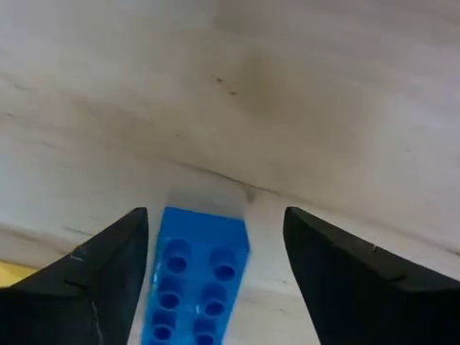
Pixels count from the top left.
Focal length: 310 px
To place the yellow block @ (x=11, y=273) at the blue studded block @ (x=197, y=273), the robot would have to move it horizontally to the right in the image.
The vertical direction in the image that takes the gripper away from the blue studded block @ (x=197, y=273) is up.
